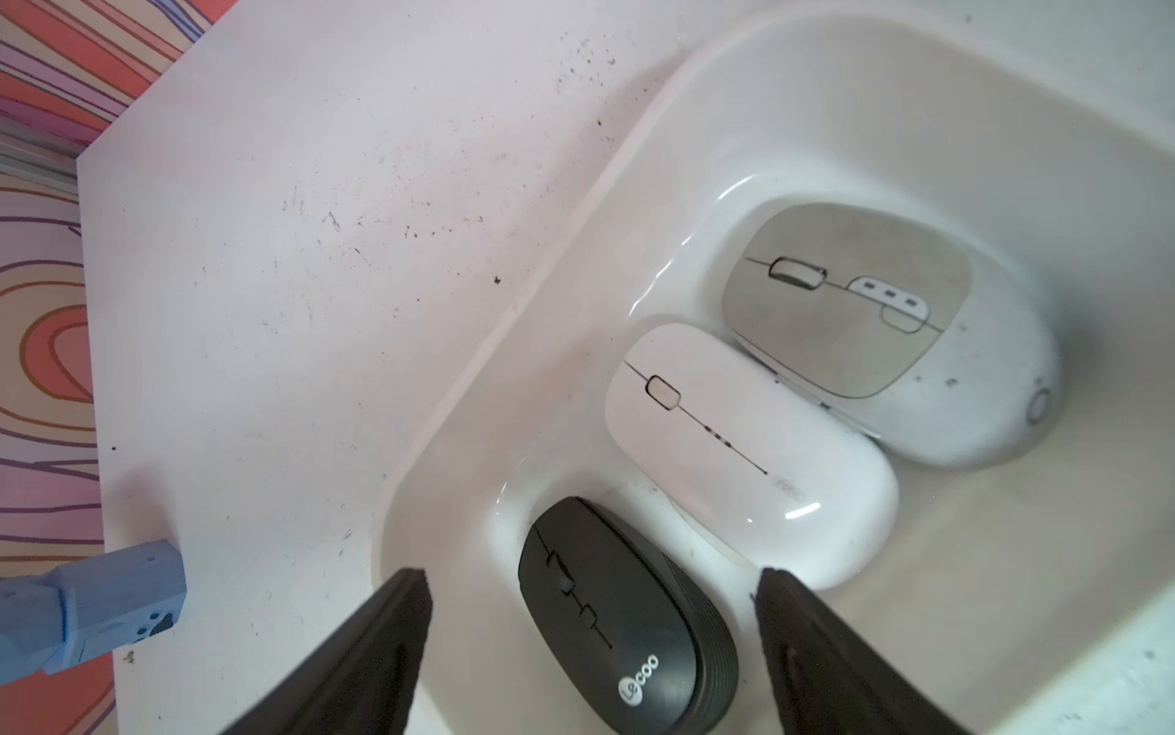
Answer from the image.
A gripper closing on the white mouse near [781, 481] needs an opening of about 5.4 cm.
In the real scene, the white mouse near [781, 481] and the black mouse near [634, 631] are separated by 7.6 cm, point to point.
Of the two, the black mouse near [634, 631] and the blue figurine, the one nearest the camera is the black mouse.
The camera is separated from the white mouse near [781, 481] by 13.5 cm.
